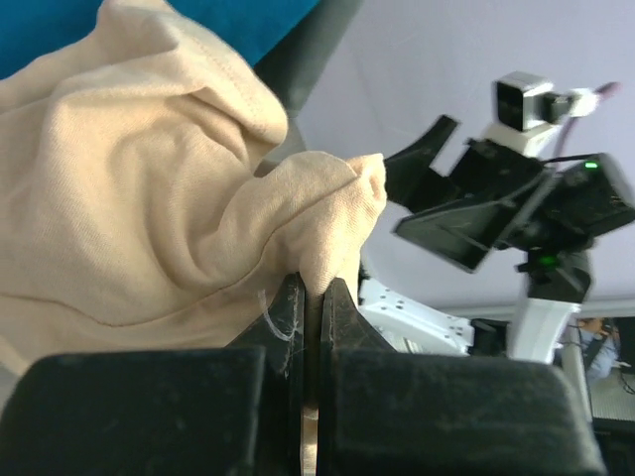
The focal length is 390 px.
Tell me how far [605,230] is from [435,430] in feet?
1.380

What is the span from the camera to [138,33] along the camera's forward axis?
16.0 cm

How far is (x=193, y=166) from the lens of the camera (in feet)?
0.487

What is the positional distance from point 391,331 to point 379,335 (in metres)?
0.530

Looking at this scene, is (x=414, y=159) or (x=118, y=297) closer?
(x=118, y=297)

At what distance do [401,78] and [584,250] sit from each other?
474 mm

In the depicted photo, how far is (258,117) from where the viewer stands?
0.167 m

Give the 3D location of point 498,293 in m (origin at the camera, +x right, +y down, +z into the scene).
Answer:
(0.392, 0.115, 0.837)

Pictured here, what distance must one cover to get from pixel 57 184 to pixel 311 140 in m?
0.752

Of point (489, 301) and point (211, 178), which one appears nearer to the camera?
point (211, 178)

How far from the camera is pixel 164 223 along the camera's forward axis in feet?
0.464

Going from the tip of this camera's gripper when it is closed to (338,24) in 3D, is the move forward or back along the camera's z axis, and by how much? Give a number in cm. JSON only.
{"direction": "forward", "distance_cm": 12.2}

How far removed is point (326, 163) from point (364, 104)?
0.690 metres

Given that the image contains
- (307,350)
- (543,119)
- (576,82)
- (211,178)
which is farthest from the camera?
(576,82)

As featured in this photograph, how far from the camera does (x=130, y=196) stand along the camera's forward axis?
0.144 metres

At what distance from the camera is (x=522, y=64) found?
2.093ft

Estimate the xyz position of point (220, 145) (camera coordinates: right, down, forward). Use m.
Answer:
(-0.040, -0.039, 0.159)

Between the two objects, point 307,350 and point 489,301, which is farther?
point 489,301

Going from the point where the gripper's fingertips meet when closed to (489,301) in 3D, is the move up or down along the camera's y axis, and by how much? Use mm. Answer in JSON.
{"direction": "down", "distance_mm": 120}

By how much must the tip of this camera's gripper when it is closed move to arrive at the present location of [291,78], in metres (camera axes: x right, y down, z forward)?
(-0.018, -0.138, 0.142)

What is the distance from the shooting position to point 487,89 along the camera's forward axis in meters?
0.672

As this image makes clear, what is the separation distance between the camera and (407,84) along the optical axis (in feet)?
2.380

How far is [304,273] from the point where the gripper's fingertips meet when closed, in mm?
29

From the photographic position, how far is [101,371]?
0.111 ft

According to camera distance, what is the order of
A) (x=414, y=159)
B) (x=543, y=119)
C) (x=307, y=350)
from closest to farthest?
(x=307, y=350) → (x=543, y=119) → (x=414, y=159)

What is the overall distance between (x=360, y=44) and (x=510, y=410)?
0.798m

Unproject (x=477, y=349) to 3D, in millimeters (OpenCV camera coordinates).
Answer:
(248, 170, 599)
